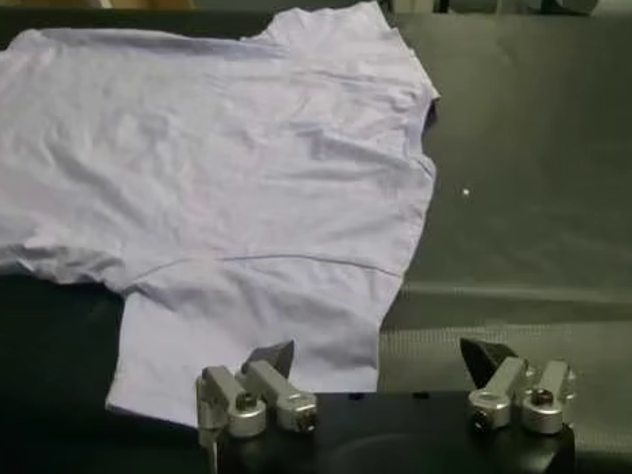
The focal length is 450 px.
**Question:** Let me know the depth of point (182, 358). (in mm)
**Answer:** Maybe 287 millimetres.

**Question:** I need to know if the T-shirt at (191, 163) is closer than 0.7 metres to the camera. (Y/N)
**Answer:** Y.

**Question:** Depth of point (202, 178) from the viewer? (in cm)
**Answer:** 41.3 centimetres from the camera.

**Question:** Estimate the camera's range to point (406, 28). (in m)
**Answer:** Roughly 0.572 metres.

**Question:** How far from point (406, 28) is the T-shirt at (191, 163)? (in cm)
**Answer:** Straight line: 33.7 centimetres.

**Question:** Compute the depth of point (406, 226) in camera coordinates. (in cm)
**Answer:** I'd estimate 34.1 centimetres.

